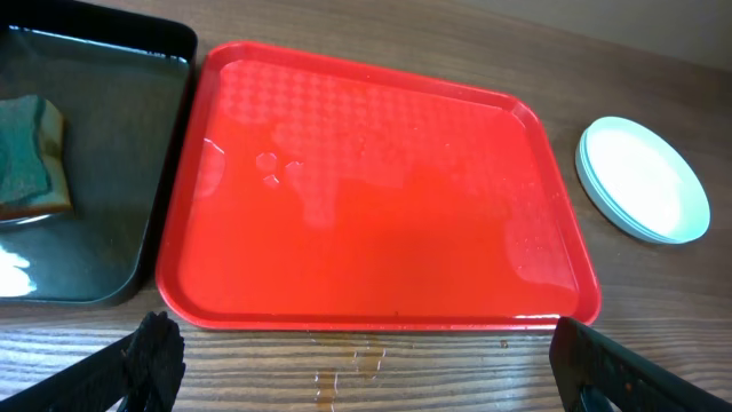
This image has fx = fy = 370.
### Which is nearest the camera out of the spot at (498, 147) and the spot at (69, 53)?
The spot at (69, 53)

### Is the spot at (479, 299) nearer the camera than the spot at (365, 393), or is it the reverse?
The spot at (365, 393)

### What's the distance from my viewpoint to the spot at (479, 354)? Round it.
13 inches

### Distance of the spot at (349, 176) from the lens? Round it.
14 inches

### Taking depth into account, what's the distance between the spot at (69, 53) and the spot at (349, 176)? Round it.
11 inches

### The spot at (498, 147) is how far from the spot at (178, 250)? Round it.
14 inches

